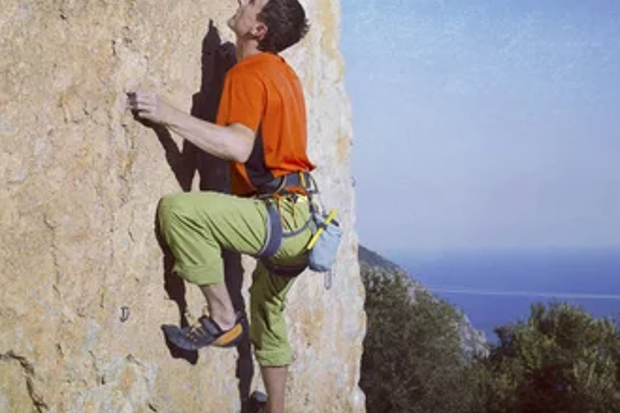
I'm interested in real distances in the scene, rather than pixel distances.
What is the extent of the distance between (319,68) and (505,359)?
20765mm

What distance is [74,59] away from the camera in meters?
4.05

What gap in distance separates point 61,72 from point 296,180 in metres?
1.56

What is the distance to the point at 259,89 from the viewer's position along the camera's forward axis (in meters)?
4.63

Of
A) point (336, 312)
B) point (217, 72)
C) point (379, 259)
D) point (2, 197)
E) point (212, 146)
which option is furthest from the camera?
point (379, 259)

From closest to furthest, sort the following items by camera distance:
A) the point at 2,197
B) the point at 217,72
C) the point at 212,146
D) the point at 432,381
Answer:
the point at 2,197
the point at 212,146
the point at 217,72
the point at 432,381

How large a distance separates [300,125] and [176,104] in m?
0.76

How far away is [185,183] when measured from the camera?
4877mm

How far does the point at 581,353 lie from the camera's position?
24119 millimetres

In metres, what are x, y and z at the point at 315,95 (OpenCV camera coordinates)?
(0.06, -1.01, 7.03)

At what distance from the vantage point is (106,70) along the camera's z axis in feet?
13.9

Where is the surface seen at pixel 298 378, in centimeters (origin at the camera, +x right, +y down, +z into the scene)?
(-8, 144, 667)

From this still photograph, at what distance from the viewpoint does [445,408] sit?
25.6 metres

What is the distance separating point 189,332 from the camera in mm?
4696

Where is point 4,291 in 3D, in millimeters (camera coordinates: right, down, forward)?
(-1367, 379, 3743)

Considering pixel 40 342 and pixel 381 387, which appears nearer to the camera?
pixel 40 342

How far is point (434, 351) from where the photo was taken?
26742 mm

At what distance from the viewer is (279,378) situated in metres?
5.65

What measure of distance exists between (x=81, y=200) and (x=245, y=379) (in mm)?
2239

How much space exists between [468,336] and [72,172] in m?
41.9

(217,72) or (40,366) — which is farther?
(217,72)

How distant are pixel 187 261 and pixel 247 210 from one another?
45 cm

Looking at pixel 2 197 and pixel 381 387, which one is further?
pixel 381 387
